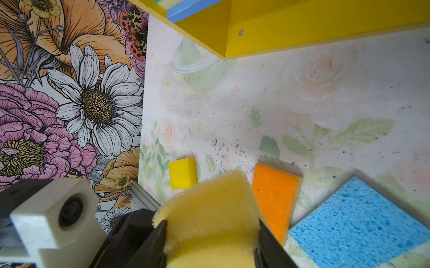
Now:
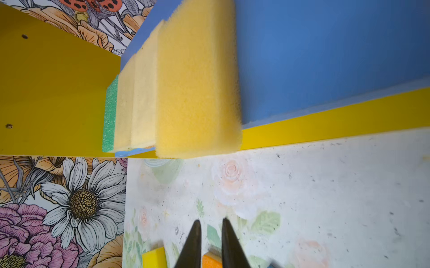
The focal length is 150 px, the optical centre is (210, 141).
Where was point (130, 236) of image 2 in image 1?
[149, 148]
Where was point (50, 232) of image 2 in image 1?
[65, 128]
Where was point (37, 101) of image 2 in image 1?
out of view
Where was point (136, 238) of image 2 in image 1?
[157, 150]
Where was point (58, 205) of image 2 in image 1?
[70, 100]
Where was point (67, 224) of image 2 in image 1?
[82, 124]
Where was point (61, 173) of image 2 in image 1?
[69, 62]
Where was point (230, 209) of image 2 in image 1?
[306, 118]
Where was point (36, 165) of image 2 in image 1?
[37, 42]
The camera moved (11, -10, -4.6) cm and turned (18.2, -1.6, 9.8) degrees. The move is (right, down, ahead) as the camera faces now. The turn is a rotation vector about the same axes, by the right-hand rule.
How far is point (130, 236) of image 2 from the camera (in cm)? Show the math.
Same point in image 1: (149, 148)
Lens distortion: small, but non-square pixels can throw off triangulation
Depth by eye ≈ 54.6 cm
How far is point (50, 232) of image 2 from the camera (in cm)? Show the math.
Same point in image 1: (65, 128)
Lens distortion: small, but non-square pixels can throw off triangulation
Depth by eye ≈ 49.2 cm
